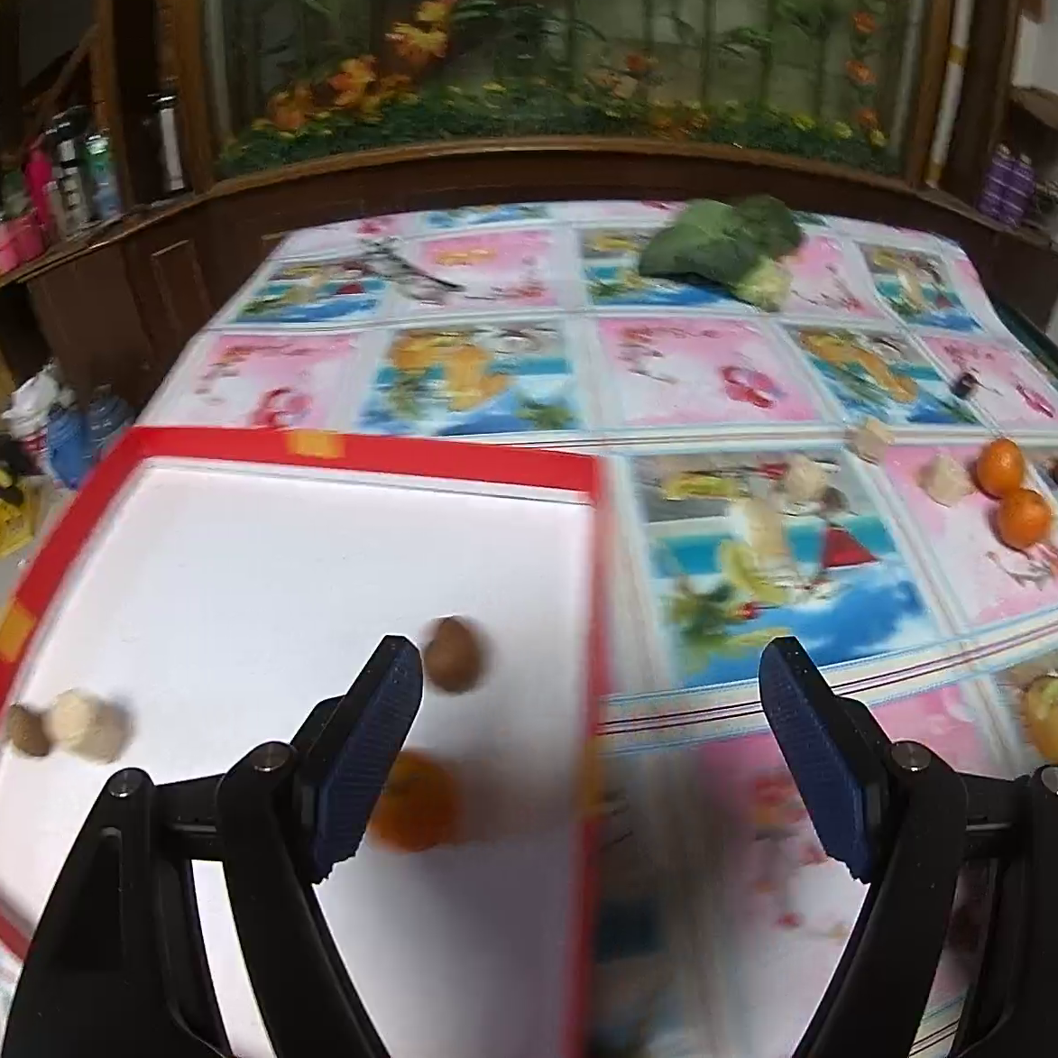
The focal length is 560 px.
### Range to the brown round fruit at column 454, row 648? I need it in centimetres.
16.6 centimetres

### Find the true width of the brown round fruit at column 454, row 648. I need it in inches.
0.8 inches

